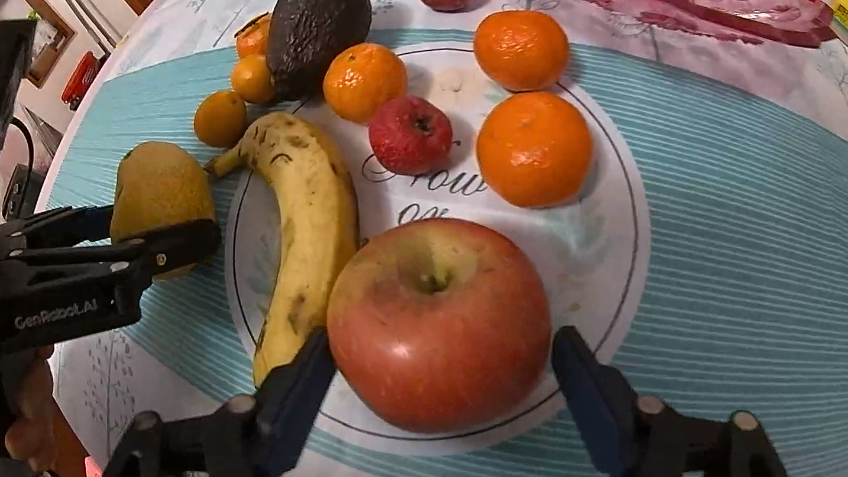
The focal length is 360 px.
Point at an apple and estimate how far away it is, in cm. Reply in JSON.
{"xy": [439, 325], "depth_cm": 8.4}
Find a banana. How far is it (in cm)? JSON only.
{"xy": [306, 230], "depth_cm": 12.7}
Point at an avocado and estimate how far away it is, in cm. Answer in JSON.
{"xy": [315, 29], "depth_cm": 15.2}
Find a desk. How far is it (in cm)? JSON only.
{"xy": [738, 195], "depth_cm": 13.4}
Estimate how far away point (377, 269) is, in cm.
9.6
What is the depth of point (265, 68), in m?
0.17
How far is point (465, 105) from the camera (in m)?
0.17
